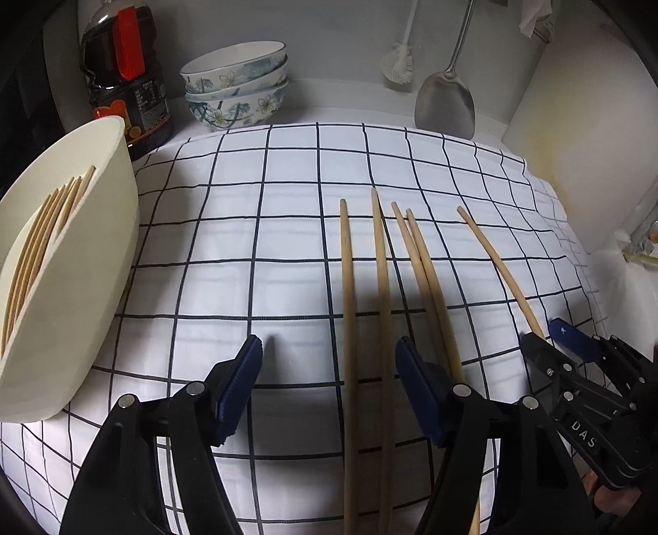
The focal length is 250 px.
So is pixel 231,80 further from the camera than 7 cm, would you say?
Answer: yes
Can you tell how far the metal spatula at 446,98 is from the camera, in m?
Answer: around 0.226 m
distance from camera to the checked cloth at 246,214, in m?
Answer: around 0.179 m
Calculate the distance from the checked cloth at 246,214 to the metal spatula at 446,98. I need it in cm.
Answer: around 26.7 cm
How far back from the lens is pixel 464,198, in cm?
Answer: around 22.2 cm
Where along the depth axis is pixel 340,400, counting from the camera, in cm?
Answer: around 12.1 cm
